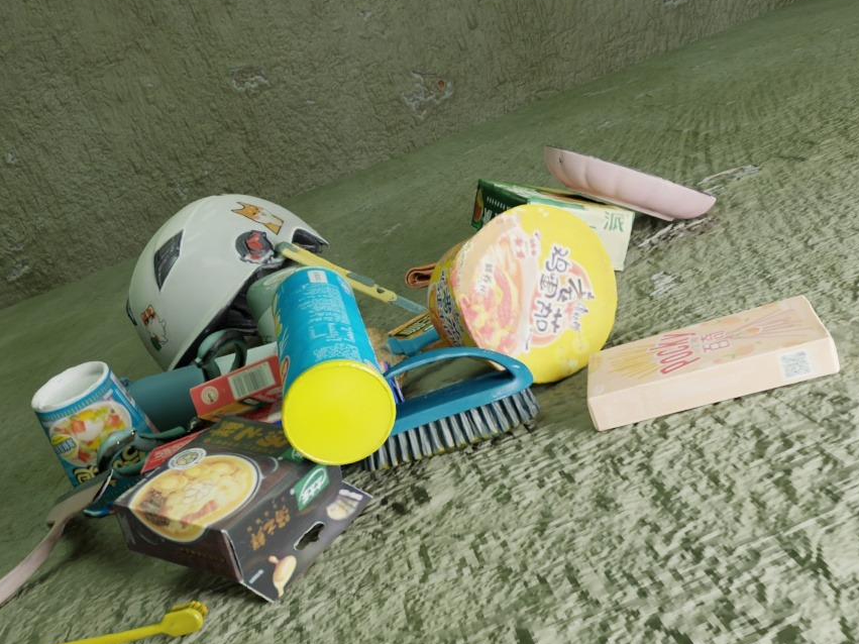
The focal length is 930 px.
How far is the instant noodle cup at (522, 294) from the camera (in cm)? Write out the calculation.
Edges: (427, 295), (617, 295)
Physical size parallel to the image plane ≈ 15.6 cm
Size in the image = 617 - 427 = 190 px
Depth = focal length * physical size / size in the image = 930 * 15.6 / 190 = 76.4 cm
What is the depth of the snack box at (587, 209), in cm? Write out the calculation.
Edges: (475, 197), (629, 242)
Physical size parallel to the image plane ≈ 17.6 cm
Size in the image = sqrt((629 - 475)^2 + (242 - 197)^2) = 160 px
Depth = focal length * physical size / size in the image = 930 * 17.6 / 160 = 102.3 cm
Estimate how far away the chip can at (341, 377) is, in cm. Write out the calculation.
Edges: (326, 268), (342, 465)
Physical size parallel to the image plane ≈ 14.2 cm
Size in the image = sqrt((342 - 326)^2 + (465 - 268)^2) = 198 px
Depth = focal length * physical size / size in the image = 930 * 14.2 / 198 = 66.7 cm
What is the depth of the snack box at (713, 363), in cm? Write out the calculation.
Edges: (587, 391), (829, 331)
Physical size parallel to the image plane ≈ 16.9 cm
Size in the image = sqrt((829 - 587)^2 + (391 - 331)^2) = 249 px
Depth = focal length * physical size / size in the image = 930 * 16.9 / 249 = 63.1 cm
